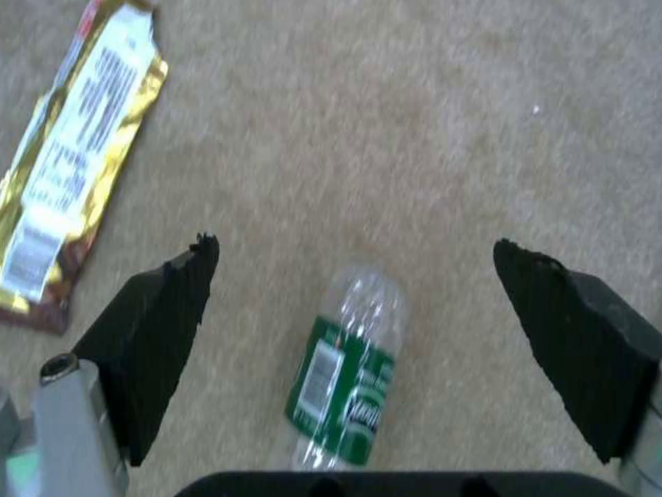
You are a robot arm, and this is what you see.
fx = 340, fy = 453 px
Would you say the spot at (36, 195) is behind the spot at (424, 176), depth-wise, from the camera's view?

Nope.

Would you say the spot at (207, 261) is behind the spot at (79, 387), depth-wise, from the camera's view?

Yep.

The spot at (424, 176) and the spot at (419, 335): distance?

Looks like 0.103 meters.

